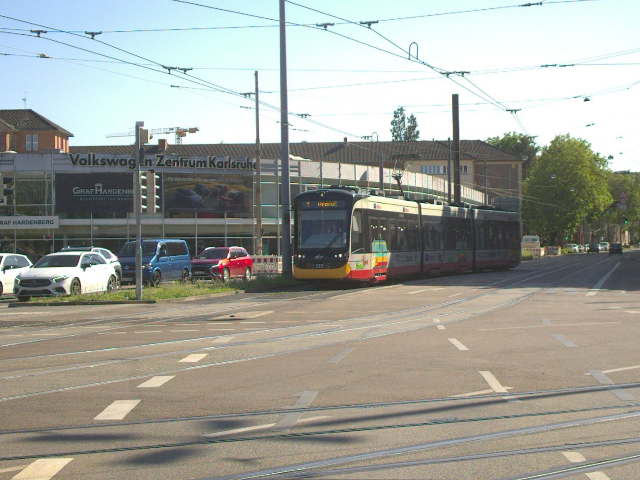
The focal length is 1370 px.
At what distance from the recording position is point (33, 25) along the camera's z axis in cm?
2705

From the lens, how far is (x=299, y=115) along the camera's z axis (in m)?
53.0

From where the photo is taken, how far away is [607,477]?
8.61 m

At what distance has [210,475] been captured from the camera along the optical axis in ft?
29.1

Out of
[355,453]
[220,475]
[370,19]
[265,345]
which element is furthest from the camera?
[370,19]

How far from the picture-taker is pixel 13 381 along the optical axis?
49.8 feet

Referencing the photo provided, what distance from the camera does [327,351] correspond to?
61.2 ft

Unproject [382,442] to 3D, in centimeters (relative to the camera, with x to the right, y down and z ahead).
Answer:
(46, 149, 1015)

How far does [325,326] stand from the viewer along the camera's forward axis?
24.8 meters

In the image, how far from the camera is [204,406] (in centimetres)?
1263

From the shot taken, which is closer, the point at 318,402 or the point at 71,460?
the point at 71,460

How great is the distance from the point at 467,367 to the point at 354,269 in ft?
99.9

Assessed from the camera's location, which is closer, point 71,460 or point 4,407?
point 71,460

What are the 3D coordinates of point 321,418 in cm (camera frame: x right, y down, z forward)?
(1, 150, 1159)

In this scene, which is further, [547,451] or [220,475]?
[547,451]

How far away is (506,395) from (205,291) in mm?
26340

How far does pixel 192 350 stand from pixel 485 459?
10285 mm

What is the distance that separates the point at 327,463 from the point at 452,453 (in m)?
0.97

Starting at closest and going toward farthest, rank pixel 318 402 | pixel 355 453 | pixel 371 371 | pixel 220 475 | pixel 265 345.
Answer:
pixel 220 475 → pixel 355 453 → pixel 318 402 → pixel 371 371 → pixel 265 345

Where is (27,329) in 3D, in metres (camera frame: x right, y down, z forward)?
(-5.25, 1.60, 24.70)

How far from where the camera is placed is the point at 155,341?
21.1 m

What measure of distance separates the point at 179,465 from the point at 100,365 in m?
8.08

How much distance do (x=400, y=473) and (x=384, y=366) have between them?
7135 millimetres
